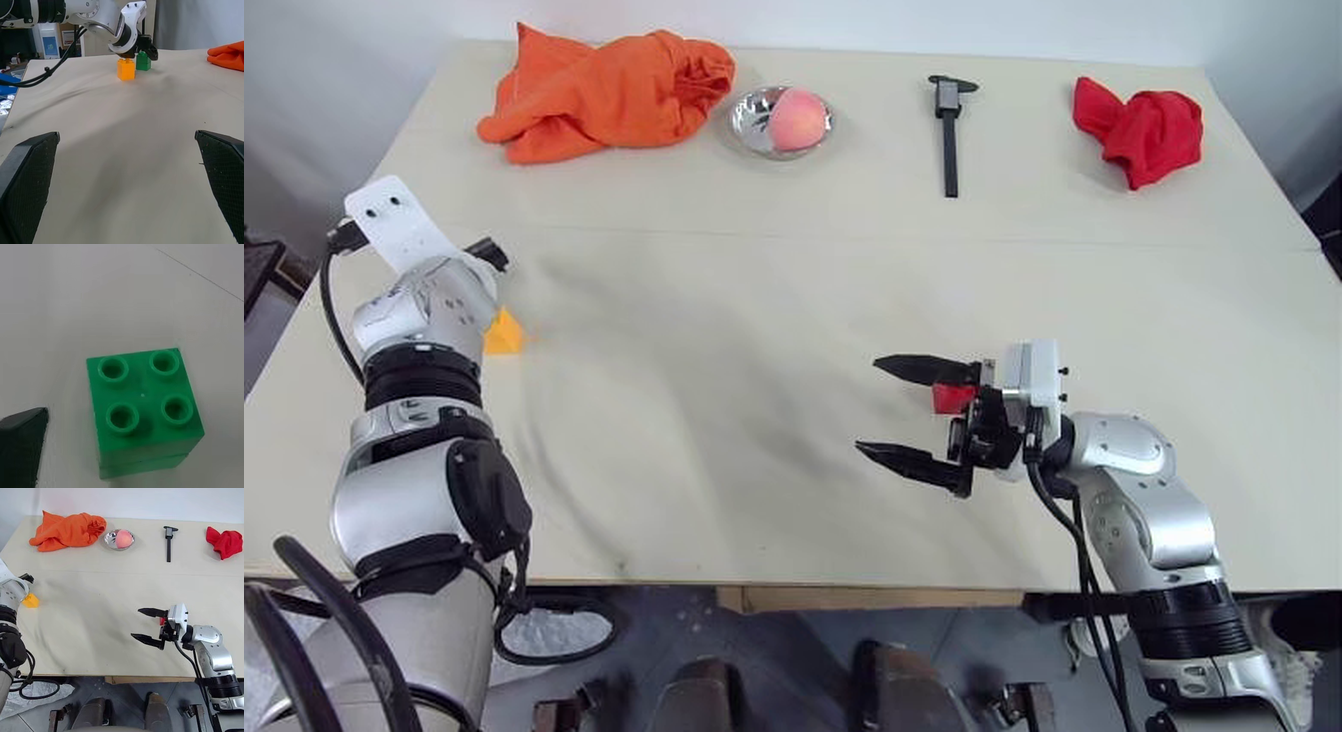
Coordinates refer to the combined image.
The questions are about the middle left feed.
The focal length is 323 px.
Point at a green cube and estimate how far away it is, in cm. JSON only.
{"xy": [144, 410], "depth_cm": 10.1}
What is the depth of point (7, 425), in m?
0.079
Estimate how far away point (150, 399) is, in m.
0.103
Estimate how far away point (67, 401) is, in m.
0.134
